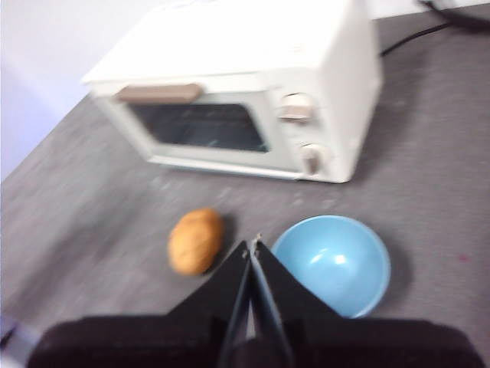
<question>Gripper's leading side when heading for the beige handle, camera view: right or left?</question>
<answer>Left</answer>
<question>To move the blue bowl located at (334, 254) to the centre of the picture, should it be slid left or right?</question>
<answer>Left</answer>
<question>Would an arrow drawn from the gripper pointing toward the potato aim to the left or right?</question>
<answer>Left</answer>
